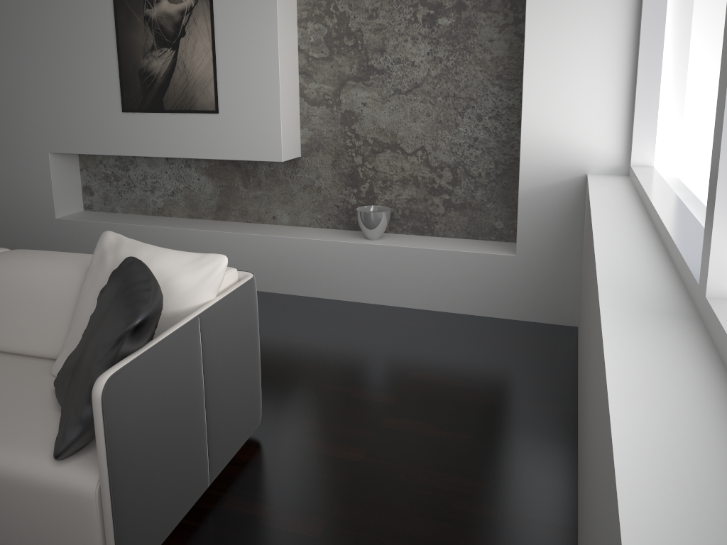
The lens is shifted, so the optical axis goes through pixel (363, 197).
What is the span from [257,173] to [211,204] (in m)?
0.45

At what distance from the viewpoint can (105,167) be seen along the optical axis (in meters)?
4.71

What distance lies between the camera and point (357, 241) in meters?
3.88

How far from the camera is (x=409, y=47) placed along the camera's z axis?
3812mm

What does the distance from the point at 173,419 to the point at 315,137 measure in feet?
8.25

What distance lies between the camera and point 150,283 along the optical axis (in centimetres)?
188

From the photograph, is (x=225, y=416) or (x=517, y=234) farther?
(x=517, y=234)

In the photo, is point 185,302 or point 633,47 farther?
point 633,47

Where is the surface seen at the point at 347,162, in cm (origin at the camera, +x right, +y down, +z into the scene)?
(-10, -23, 408)

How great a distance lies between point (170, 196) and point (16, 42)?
1.51 m

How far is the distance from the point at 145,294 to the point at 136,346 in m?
0.16

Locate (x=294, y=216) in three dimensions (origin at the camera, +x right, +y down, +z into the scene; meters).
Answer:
(-0.47, 0.13, 4.28)

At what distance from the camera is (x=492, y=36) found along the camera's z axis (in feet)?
12.0

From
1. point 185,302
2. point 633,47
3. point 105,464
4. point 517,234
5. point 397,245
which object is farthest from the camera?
point 397,245

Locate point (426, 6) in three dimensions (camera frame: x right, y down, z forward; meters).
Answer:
(0.38, -1.14, 3.73)

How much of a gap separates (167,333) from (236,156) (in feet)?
7.52

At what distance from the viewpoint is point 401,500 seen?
2.09m

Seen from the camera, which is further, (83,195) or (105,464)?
(83,195)

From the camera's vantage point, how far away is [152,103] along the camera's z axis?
4.14 m

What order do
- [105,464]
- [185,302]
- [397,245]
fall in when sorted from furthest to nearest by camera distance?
[397,245], [185,302], [105,464]

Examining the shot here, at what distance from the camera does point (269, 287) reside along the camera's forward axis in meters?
4.11

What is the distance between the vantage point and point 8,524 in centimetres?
172

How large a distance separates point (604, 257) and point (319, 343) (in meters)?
1.87
